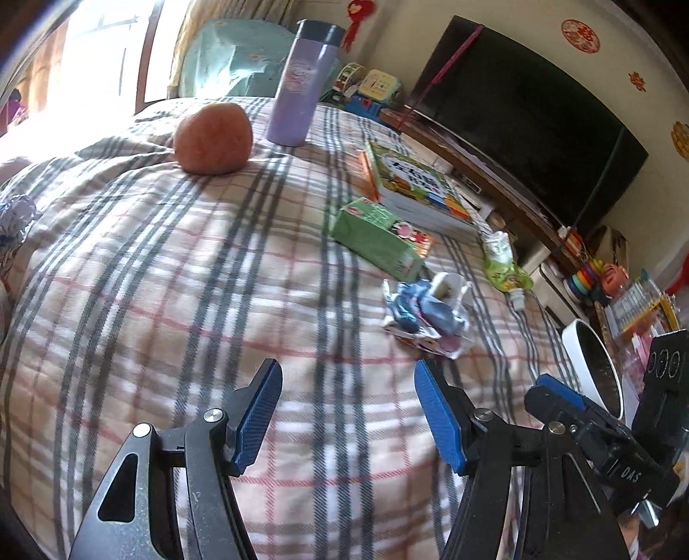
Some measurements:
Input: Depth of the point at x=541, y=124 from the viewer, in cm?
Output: That's 82.2 cm.
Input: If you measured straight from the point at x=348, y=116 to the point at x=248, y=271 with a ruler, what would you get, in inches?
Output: Just about 20.2 in.
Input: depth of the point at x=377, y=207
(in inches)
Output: Roughly 9.8 in.
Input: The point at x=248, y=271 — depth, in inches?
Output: The point at x=248, y=271 sits about 7.1 in away.
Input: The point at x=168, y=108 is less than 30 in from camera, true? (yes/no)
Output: Yes.
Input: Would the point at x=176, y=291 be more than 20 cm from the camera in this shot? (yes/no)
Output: No.
